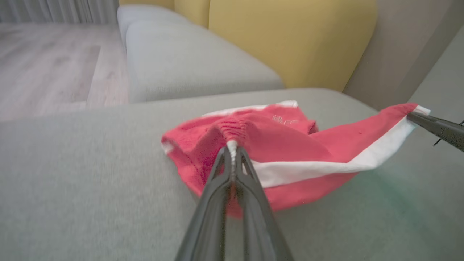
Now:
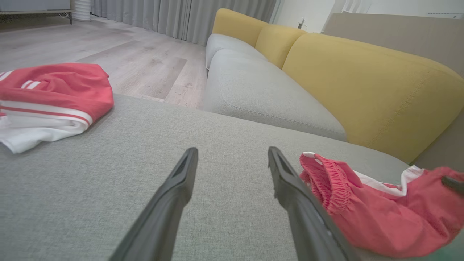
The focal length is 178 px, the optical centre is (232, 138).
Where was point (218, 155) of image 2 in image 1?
[133, 157]
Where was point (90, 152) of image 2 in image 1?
out of view
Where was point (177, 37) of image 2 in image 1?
[80, 21]
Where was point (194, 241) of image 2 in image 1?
out of view
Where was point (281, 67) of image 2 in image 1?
[207, 26]
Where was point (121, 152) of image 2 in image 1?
[3, 201]
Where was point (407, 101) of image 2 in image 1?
[326, 31]
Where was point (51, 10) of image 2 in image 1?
out of view
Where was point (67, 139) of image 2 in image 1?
out of view
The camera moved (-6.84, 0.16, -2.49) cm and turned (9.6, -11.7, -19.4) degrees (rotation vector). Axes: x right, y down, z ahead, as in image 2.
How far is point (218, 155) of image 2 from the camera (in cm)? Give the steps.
In image 1: (133, 157)
Lens distortion: small
With the camera's turn undone = (133, 157) rotated by (-9.6, 11.7, 19.4) degrees = (169, 158)
Parallax in x = 169 - 218 = -49 px
Pixels from centre = 169 - 232 = -63 px
Depth = (focal length · move right - pixels from centre · move ahead) / parallax = (178 · (-6.84) - (-63) · (-2.49)) / (-49) = (-1217.52 - 156.87) / (-49) = -1374.39 / (-49) = 28.0 cm
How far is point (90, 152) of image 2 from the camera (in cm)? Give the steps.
In image 1: out of view, so can't triangulate
Depth by eye ≈ 21.7 cm
